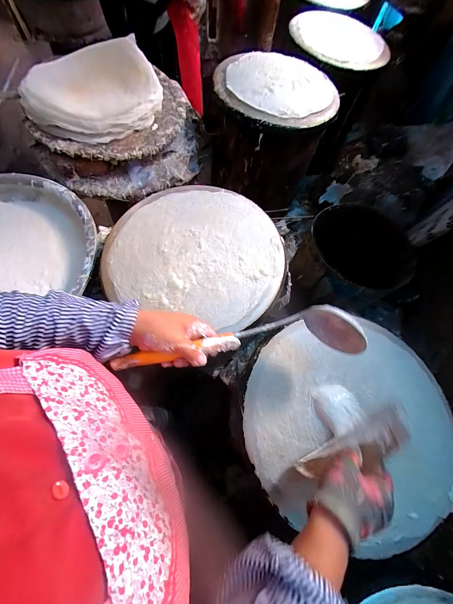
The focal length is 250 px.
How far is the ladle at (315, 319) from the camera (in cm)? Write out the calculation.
Endpoints: (109, 362), (366, 344)
Physical size ≈ 36.4 cm
Apparent size = √((366 - 109)² + (362 - 344)²) = 258 px
Depth = focal length × physical size / apparent size = 250 × 36.4 / 258 = 35.3 cm
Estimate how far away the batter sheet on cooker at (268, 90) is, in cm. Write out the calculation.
Endpoints: (216, 67), (337, 112)
Physical size ≈ 37.9 cm
Apparent size = √((337 - 216)² + (112 - 67)²) = 129 px
Depth = focal length × physical size / apparent size = 250 × 37.9 / 129 = 73.4 cm
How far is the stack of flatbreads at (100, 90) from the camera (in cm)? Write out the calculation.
Endpoints: (28, 118), (154, 70)
Physical size ≈ 37.1 cm
Apparent size = √((154 - 28)² + (118 - 70)²) = 135 px
Depth = focal length × physical size / apparent size = 250 × 37.1 / 135 = 68.7 cm
